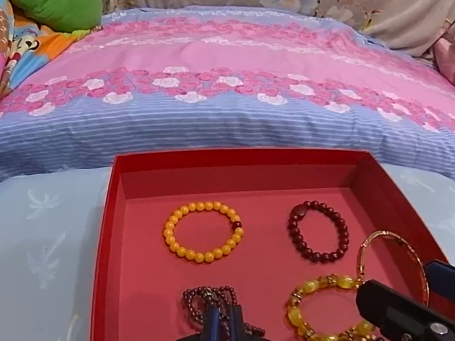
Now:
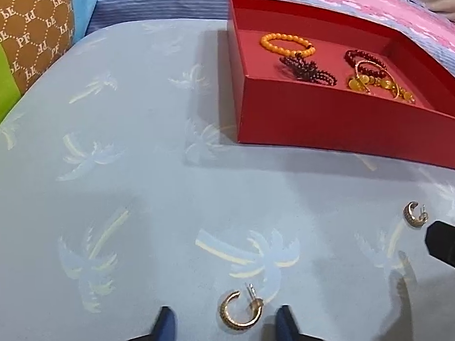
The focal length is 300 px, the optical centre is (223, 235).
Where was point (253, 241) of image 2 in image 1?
out of view
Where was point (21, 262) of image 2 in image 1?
out of view
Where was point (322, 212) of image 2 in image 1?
out of view
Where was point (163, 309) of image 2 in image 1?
out of view
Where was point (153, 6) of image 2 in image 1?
[46, 145]
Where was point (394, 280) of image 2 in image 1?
out of view
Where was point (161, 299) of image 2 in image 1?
out of view
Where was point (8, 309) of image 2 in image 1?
out of view
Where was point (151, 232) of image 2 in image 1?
out of view
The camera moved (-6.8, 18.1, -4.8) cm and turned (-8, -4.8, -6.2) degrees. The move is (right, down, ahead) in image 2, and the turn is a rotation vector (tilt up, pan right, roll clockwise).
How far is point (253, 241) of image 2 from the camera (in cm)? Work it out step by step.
Same point in image 1: out of view, so can't triangulate
Depth: about 15.1 cm
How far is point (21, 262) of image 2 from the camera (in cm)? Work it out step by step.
Same point in image 1: out of view, so can't triangulate
Depth: about 13.3 cm
